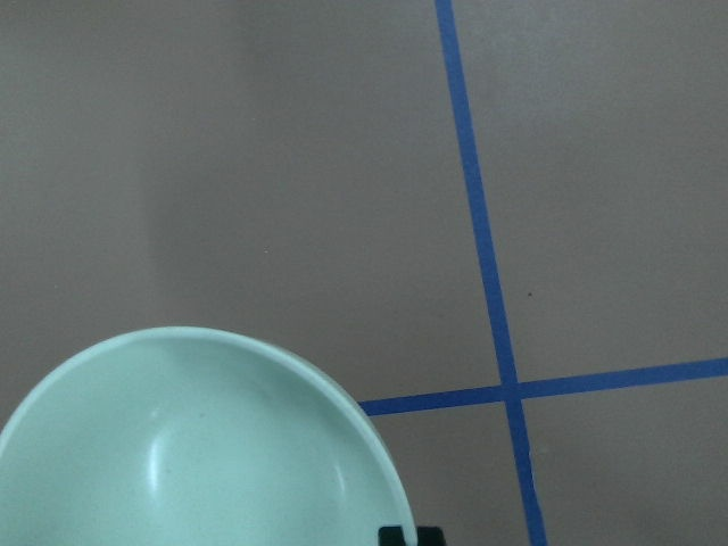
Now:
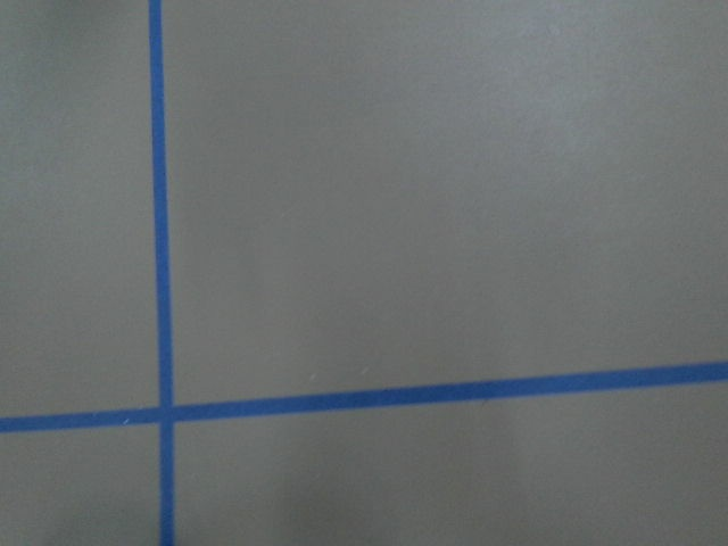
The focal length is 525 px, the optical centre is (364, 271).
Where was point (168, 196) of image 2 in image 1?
out of view
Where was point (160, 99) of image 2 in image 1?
out of view
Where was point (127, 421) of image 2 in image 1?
out of view
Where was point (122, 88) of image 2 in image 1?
out of view
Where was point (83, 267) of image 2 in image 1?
out of view
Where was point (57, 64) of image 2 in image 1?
out of view
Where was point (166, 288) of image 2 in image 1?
out of view
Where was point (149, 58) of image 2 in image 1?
out of view
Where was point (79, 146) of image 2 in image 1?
out of view
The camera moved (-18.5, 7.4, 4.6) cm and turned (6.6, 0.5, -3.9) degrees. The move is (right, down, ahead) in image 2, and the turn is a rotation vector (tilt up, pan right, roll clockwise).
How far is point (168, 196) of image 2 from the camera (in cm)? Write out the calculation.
Same point in image 1: out of view, so can't triangulate
Depth ≈ 35.6 cm
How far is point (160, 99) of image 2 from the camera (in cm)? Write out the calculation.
Same point in image 1: out of view, so can't triangulate
Depth ≈ 36.6 cm
